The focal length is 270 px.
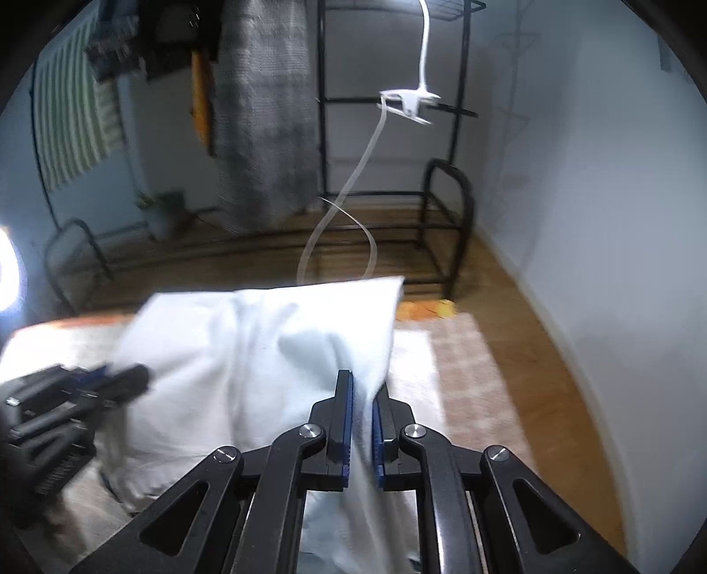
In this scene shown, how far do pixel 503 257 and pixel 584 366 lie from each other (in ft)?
1.756

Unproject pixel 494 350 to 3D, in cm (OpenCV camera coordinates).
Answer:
(38.7, 11.9, 68.6)

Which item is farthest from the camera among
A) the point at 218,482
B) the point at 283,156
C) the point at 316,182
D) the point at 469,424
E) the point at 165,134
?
the point at 165,134

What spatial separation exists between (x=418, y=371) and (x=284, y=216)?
1.348 feet

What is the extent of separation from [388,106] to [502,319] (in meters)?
0.674

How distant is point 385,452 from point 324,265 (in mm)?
873

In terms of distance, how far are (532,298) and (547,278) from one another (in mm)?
105

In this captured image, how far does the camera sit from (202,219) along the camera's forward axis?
2.389ft

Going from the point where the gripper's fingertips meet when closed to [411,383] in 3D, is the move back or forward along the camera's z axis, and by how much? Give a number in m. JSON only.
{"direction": "forward", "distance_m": 0.093}

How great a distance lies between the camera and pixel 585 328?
1.846 feet

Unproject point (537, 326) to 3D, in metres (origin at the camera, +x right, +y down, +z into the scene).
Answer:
(0.586, 0.061, 0.740)

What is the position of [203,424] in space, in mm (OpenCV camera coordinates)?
(-100, 77, 147)

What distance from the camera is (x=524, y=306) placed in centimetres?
79.9

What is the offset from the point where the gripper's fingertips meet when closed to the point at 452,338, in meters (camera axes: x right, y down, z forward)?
(0.116, 0.002, 0.187)

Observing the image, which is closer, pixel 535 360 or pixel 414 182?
pixel 535 360

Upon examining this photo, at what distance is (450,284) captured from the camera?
0.735 metres

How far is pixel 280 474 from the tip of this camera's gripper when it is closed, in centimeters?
7.8

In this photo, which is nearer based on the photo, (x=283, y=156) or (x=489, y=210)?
(x=283, y=156)

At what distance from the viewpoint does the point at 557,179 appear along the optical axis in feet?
1.896

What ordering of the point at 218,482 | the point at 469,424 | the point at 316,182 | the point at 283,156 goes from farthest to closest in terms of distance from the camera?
the point at 316,182
the point at 283,156
the point at 469,424
the point at 218,482

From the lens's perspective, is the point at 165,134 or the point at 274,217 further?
the point at 165,134

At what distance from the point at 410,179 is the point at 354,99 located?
750mm

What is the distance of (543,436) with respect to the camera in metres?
0.501

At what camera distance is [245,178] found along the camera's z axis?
0.391 meters

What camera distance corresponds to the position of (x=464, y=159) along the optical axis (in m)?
1.016

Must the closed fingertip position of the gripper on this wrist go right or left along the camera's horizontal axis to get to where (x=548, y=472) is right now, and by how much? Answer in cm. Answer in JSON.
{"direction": "right", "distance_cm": 45.4}

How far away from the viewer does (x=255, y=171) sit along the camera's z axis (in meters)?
0.390
